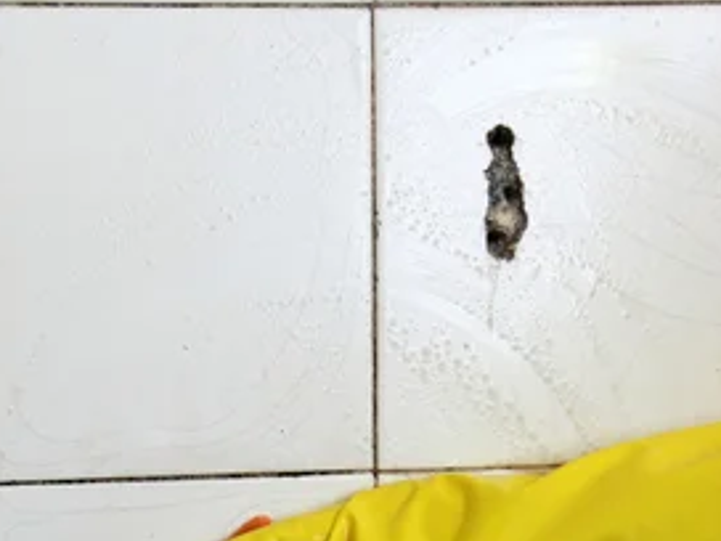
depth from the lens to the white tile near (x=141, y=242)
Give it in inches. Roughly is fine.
Around 33 inches
